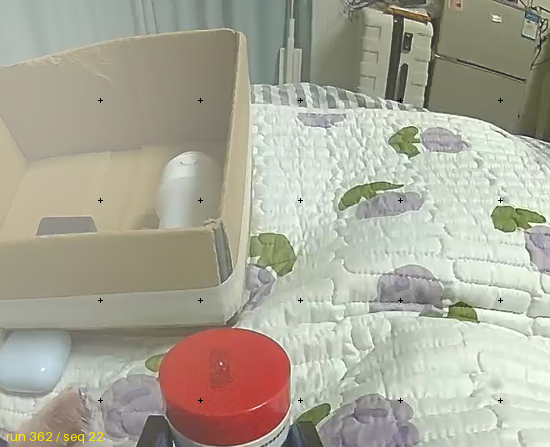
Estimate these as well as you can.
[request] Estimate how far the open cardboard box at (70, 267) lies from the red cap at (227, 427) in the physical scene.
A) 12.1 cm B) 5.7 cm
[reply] A
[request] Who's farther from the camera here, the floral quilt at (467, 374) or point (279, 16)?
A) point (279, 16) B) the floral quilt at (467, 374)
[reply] A
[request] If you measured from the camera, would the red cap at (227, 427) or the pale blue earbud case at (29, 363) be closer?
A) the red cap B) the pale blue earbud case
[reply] A
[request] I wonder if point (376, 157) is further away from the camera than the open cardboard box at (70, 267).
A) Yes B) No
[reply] A
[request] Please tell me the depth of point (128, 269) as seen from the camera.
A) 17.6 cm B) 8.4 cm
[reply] A
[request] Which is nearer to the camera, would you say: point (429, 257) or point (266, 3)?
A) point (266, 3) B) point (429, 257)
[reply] B
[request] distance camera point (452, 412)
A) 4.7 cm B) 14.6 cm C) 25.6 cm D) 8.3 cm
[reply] B
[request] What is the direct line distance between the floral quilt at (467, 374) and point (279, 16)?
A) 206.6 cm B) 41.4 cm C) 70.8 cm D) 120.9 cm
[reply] A
